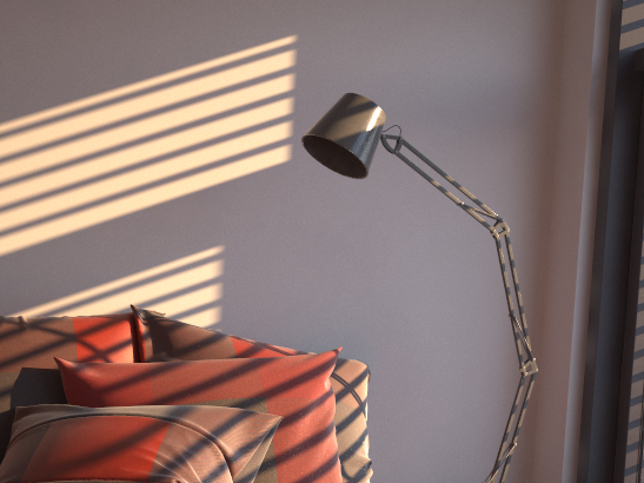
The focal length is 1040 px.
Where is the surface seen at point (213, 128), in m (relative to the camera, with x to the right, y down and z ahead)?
(-0.33, -0.33, 3.17)

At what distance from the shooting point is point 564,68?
3.47m

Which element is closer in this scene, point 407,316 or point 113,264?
point 113,264

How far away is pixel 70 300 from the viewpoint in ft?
9.98

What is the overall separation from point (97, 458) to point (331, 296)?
1298 millimetres

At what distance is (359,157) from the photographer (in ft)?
8.69

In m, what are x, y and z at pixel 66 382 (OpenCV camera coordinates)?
(-0.64, 0.35, 2.57)

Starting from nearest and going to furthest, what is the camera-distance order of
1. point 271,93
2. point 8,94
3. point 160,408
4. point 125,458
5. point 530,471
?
point 125,458 → point 160,408 → point 8,94 → point 271,93 → point 530,471

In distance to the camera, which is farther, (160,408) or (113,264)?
(113,264)

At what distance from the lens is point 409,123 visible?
334 cm

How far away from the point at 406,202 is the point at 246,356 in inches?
31.5

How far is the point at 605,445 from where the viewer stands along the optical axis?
3231mm

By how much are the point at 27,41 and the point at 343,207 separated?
1.05 metres

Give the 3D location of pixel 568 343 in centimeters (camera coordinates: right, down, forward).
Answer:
(76, 32, 329)

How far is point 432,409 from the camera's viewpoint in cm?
335

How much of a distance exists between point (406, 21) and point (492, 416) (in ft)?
4.19

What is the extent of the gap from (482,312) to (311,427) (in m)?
1.04

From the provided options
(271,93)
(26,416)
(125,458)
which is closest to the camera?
(125,458)

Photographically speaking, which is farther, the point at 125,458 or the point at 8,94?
the point at 8,94

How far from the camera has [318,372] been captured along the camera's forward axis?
2.66 metres

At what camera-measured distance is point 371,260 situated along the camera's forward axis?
3.30m

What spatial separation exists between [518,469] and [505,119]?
1.13m

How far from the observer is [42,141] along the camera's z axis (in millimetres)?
3034
